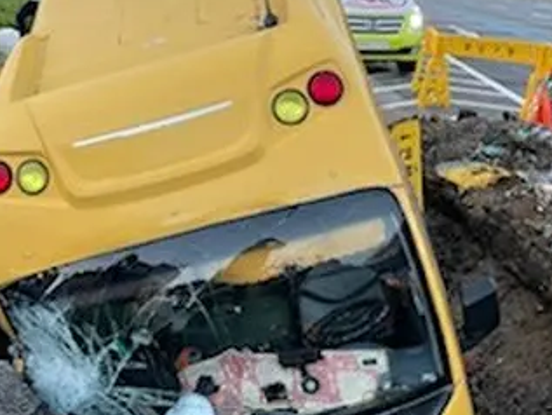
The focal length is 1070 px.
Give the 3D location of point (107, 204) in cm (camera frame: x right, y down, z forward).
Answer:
(-60, -1, 377)

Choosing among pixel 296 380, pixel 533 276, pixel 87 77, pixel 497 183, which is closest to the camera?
pixel 296 380

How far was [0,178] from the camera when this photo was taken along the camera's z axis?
12.8 ft

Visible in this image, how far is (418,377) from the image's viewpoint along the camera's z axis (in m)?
3.74

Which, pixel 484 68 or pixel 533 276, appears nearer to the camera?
pixel 533 276

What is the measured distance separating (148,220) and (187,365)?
0.53m

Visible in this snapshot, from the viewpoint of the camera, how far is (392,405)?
3.68 m

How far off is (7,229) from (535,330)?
3229 millimetres

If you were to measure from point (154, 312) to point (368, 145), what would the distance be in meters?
0.97

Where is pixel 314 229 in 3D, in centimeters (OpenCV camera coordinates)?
(13, 8, 376)

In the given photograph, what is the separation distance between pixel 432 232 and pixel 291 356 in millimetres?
4128

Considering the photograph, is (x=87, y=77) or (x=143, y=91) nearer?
(x=143, y=91)

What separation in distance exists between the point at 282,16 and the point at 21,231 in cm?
141

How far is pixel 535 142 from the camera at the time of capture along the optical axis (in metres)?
8.86

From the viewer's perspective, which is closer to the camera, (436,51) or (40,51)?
(40,51)

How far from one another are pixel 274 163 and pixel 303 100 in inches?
10.4

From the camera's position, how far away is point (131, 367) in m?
3.76

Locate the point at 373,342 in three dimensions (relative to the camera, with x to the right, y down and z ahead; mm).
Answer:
(343, 476, 3764)

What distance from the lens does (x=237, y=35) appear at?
4688 millimetres

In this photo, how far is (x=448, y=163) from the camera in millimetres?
8357

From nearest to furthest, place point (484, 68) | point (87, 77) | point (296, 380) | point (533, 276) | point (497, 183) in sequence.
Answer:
1. point (296, 380)
2. point (87, 77)
3. point (533, 276)
4. point (497, 183)
5. point (484, 68)

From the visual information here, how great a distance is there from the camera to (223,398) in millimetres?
3703

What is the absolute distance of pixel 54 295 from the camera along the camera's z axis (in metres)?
3.79
